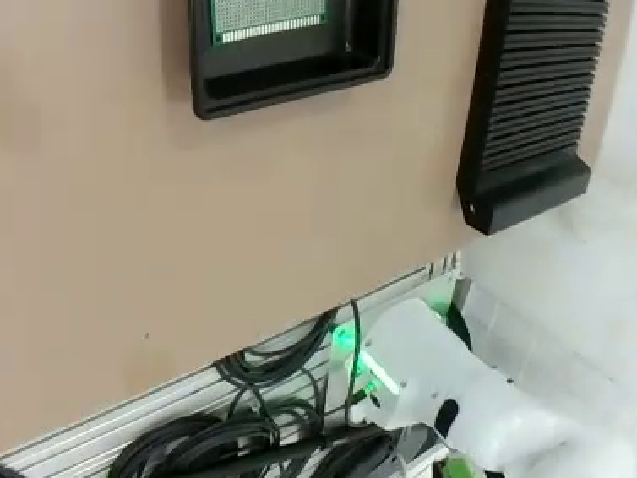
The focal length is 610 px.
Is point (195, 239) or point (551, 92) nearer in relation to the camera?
point (195, 239)

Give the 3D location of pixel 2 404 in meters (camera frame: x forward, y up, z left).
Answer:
(0.340, -0.102, 0.200)

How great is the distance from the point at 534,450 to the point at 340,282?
1.235ft

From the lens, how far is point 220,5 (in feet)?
1.031

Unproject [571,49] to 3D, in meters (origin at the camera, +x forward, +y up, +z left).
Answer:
(0.519, 0.180, -0.236)

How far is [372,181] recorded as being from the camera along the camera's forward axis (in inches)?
18.26

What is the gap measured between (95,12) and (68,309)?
0.175 metres

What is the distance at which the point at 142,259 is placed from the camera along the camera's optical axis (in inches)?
14.30

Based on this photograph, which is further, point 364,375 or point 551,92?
point 364,375

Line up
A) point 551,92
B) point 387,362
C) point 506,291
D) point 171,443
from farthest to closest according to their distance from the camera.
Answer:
1. point 506,291
2. point 387,362
3. point 171,443
4. point 551,92

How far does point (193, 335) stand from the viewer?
1.383 ft

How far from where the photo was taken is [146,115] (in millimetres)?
320

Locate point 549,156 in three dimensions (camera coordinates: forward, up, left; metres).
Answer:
(0.574, 0.085, -0.229)

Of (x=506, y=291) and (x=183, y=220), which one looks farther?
(x=506, y=291)

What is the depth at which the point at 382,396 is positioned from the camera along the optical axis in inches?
31.74

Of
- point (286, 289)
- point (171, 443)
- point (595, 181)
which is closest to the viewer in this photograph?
point (286, 289)

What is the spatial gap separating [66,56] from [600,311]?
178.4 cm

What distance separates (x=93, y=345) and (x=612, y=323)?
170.2 cm

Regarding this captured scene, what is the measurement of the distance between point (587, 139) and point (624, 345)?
50.27 inches

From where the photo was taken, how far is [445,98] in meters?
0.470

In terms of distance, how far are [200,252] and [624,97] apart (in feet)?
4.976

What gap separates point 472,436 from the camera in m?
0.705

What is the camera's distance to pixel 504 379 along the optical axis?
74.7 cm
